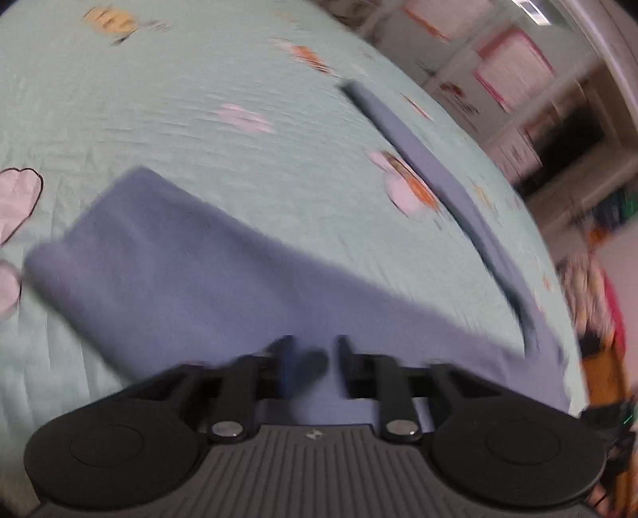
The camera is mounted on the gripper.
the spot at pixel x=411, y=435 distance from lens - 2.3 inches
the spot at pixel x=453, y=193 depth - 18.6 inches
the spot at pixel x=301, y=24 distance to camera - 24.3 inches
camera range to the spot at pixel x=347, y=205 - 10.6 inches
